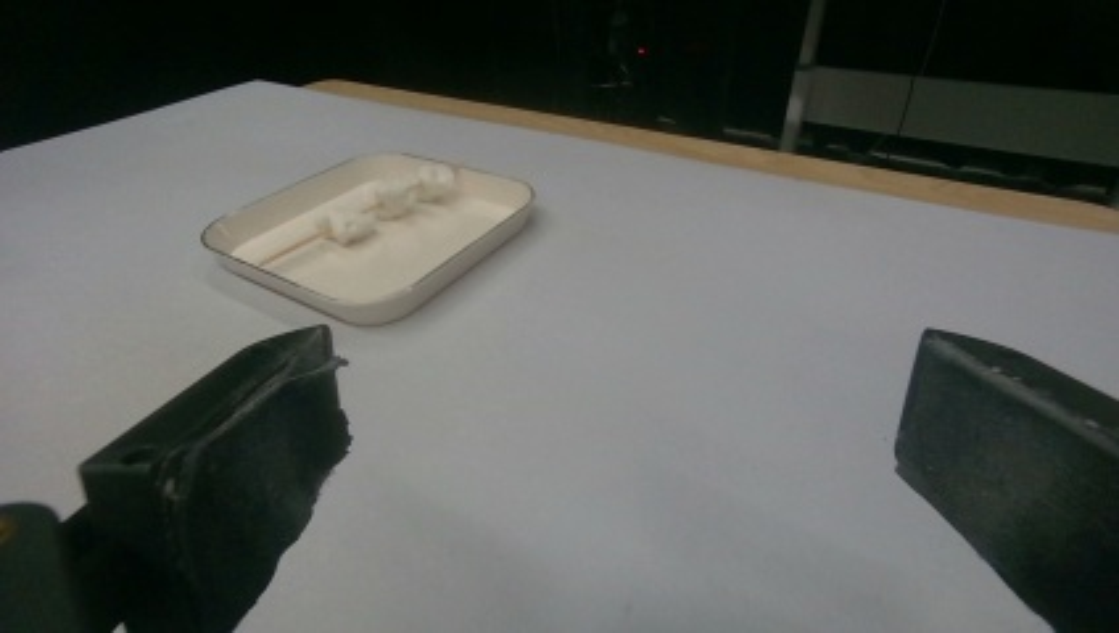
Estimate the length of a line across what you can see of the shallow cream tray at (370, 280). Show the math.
Actual size ≈ 15.4 cm
Edges: (267, 287), (505, 180)
Size in pixels = √((505 − 267)² + (287 − 180)²) = 261 px
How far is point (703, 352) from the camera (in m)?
0.250
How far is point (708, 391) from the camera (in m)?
0.231
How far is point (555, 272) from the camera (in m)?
0.306
